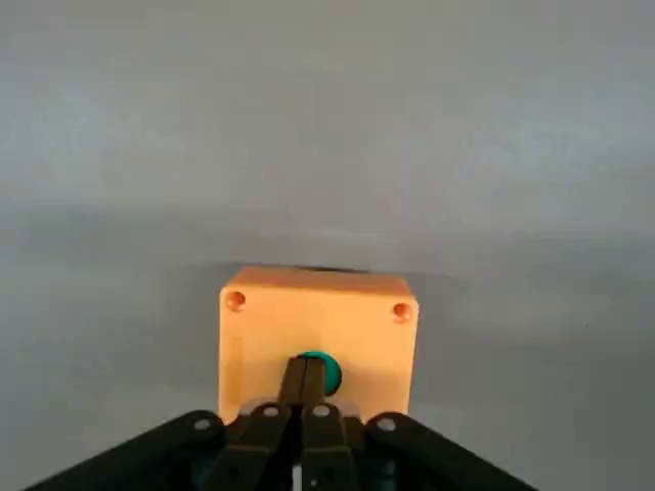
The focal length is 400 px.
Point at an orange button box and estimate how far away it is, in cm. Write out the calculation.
Pixel: (316, 324)
Opposite edges: (219, 344), (415, 344)
Apparent span = 415 - 219 = 196 px
Real span ≈ 8.3 cm
Depth = focal length · real span / apparent span = 400 · 8.3 / 196 = 16.9 cm
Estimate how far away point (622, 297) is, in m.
0.231
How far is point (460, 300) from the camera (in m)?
0.231
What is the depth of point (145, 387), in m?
0.238
